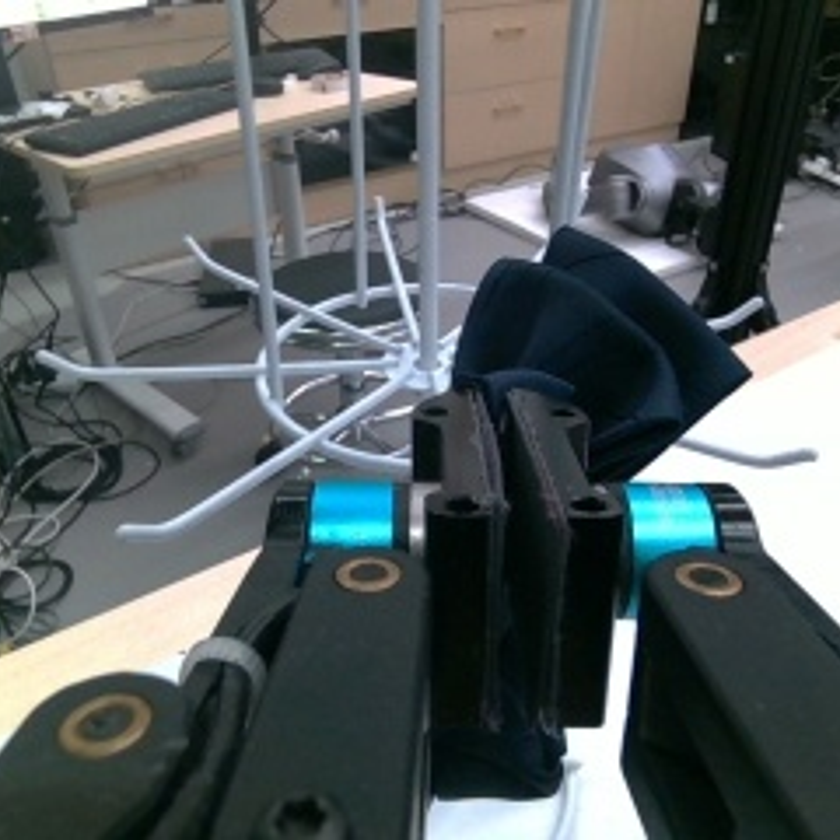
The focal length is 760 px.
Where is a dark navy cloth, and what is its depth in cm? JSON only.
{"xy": [582, 330], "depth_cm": 15.2}
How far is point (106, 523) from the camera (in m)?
1.458
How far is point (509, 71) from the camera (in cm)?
287.5
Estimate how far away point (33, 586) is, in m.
1.278
